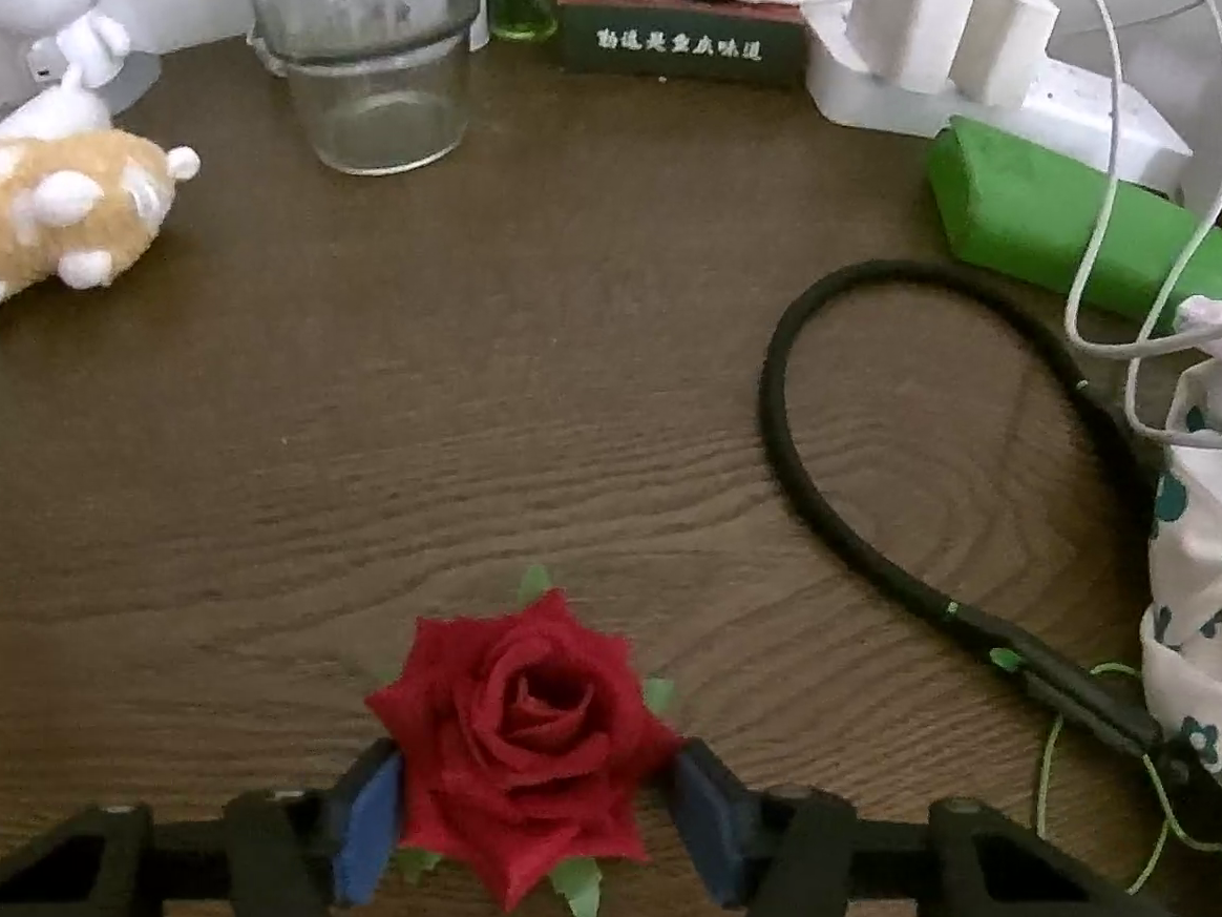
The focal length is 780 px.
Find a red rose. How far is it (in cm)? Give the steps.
Pixel: (526, 734)
Endpoints: (497, 618), (559, 861)
Apparent span = √((559 - 497)² + (861 - 618)²) = 251 px
Actual span ≈ 4.5 cm
Distance from the camera = focal length · actual span / apparent span = 780 · 4.5 / 251 = 14.0 cm
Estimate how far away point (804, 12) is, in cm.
27.3
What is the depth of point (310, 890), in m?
0.071
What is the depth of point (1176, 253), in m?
0.211
